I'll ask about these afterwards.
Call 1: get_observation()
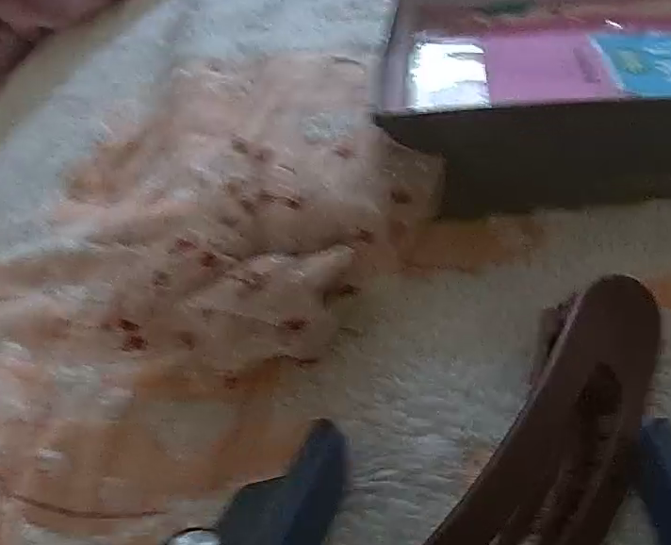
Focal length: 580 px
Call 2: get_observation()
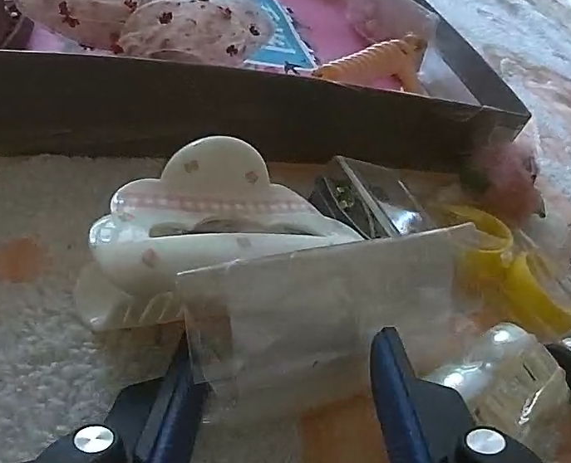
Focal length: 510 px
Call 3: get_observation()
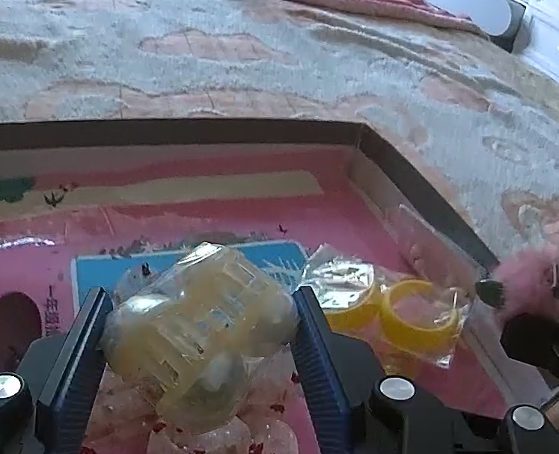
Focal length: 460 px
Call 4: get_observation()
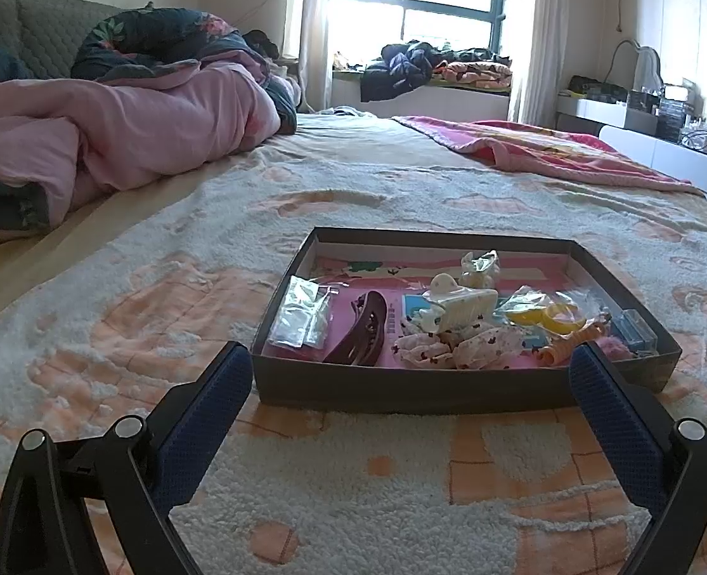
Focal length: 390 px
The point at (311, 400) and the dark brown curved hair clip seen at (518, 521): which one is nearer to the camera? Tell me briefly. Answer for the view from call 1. the dark brown curved hair clip seen at (518, 521)
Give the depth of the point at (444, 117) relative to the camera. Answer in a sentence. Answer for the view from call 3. Its depth is about 488 mm.
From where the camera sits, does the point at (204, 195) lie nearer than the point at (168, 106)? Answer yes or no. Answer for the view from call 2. Yes.
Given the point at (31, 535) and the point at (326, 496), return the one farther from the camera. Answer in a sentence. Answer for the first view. That would be the point at (31, 535).
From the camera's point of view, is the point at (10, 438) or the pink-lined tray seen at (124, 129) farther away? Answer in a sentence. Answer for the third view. The pink-lined tray seen at (124, 129) is more distant.
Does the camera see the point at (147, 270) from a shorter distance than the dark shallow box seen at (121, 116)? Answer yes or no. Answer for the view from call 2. Yes.
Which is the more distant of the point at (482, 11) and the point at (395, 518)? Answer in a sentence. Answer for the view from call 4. I think the point at (482, 11).
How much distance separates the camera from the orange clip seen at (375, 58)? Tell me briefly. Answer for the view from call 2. Estimated at 241 mm.
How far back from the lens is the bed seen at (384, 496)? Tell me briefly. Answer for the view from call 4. Around 181 mm.
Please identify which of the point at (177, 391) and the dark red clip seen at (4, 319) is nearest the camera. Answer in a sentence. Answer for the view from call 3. The point at (177, 391) is in front.
